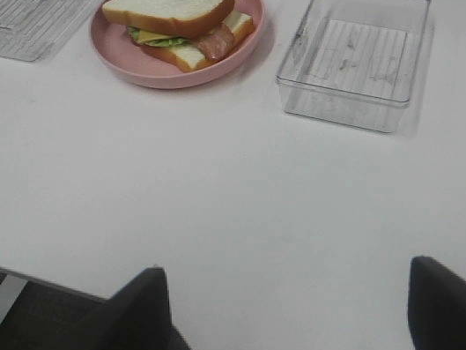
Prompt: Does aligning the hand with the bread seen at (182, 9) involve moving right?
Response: no

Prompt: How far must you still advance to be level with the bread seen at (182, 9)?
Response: 41.1 centimeters

